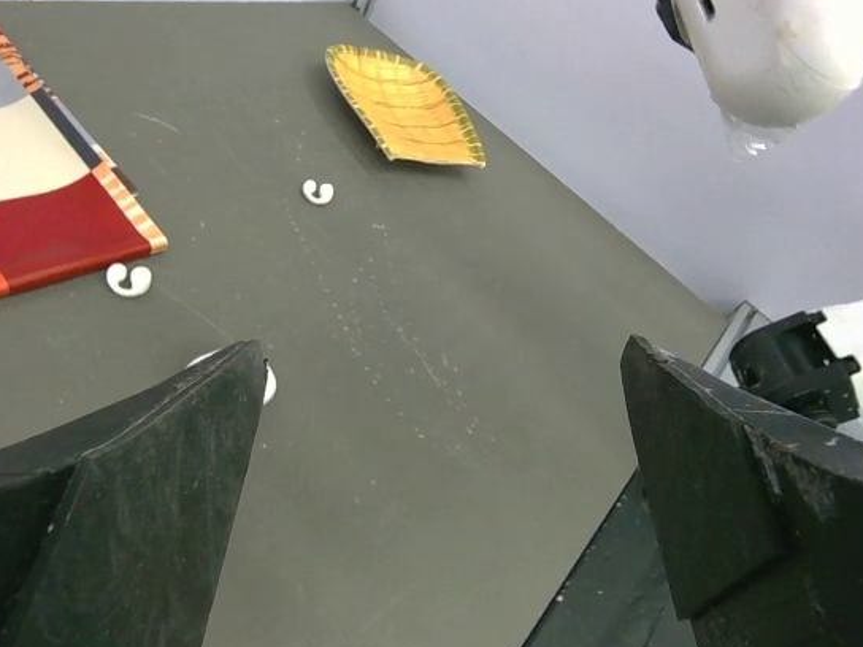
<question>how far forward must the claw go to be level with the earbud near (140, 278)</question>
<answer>roughly 185 mm</answer>
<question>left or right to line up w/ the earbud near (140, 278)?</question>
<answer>left</answer>
